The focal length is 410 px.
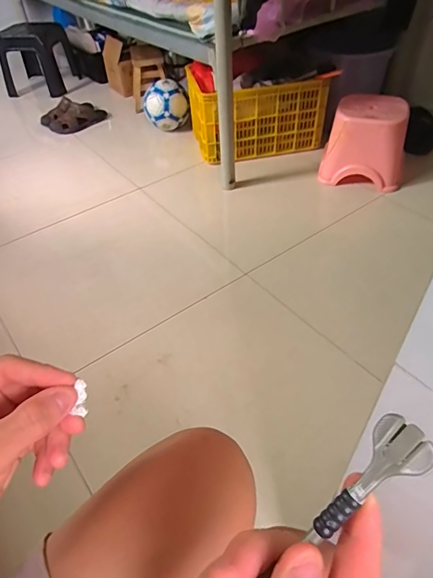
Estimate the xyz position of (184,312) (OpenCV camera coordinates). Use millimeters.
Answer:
(-80, 58, 1023)

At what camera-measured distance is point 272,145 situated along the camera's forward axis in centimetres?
159.0

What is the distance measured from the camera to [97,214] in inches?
54.88

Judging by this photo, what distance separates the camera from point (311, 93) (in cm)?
147.8

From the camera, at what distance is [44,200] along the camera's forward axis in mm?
1850

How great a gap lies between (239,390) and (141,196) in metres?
0.809

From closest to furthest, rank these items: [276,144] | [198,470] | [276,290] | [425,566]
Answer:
[198,470] → [425,566] → [276,290] → [276,144]

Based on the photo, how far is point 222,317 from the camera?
1018 mm

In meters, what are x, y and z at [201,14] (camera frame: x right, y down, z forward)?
(-0.043, -0.807, 1.210)

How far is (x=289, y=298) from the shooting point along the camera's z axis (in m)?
1.184

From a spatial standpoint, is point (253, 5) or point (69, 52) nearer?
point (253, 5)

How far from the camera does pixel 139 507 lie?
29.6 cm

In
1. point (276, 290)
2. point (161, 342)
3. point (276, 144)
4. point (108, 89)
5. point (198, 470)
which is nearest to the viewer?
point (198, 470)

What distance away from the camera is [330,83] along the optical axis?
4.811ft

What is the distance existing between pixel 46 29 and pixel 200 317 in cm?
198.0

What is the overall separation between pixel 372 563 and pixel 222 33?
1.256m

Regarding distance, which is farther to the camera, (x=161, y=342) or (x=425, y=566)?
(x=161, y=342)

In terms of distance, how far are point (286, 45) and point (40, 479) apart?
156.1 cm

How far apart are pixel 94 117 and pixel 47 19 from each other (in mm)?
838

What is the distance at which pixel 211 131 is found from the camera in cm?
148.9

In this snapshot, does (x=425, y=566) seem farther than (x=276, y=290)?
No

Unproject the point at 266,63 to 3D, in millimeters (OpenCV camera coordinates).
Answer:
(176, -799, 1456)

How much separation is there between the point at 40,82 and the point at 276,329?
2.213m
